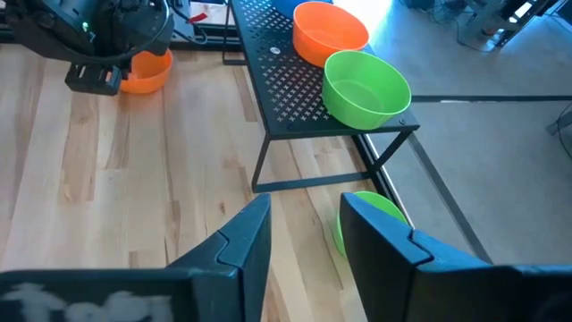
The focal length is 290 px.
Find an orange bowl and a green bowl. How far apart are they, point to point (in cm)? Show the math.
Orange bowl: pixel (331, 31), depth ≈ 46.5 cm
Green bowl: pixel (366, 92), depth ≈ 42.4 cm
Difference in the image plane ≈ 11.6 cm
Depth difference = 46.5 − 42.4 = 4.1 cm
Straight-line distance = √(difference in the image plane² + depth difference²) = √(11.6² + 4.1²) = 12.3 cm
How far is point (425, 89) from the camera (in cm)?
232.1
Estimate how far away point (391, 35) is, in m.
2.727
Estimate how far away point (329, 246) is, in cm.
44.6
